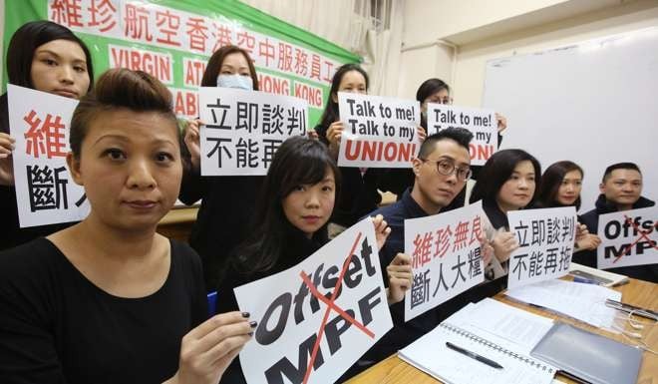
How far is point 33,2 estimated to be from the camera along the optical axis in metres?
1.77

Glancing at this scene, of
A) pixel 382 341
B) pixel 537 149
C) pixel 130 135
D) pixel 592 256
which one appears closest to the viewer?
pixel 130 135

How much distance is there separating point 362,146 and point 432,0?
285 centimetres

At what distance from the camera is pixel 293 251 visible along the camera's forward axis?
1066 mm

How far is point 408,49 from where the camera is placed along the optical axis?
390 centimetres

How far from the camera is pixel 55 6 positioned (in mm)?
1834

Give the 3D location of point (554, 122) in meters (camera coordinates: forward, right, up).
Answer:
(3.11, 2.19, 0.68)

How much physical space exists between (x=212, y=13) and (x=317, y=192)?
2030 mm

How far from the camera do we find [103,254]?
642mm

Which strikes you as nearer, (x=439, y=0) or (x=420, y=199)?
(x=420, y=199)

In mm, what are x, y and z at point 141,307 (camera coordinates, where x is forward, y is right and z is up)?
(652, -382, -235)

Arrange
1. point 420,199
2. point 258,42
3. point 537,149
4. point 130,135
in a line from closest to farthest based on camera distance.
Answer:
point 130,135 → point 420,199 → point 258,42 → point 537,149

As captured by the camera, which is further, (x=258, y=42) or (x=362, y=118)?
(x=258, y=42)

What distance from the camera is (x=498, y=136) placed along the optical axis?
2.20 meters

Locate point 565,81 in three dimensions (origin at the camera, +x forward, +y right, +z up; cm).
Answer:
(300, 222, 104)

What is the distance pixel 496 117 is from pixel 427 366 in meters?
1.79

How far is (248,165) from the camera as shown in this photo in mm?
1441

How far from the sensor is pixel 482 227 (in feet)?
4.52

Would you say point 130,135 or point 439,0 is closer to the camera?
point 130,135

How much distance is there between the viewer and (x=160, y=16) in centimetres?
216

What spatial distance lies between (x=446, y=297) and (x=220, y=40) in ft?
7.72

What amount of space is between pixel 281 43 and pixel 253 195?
1873 mm

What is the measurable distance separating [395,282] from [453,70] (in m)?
3.54
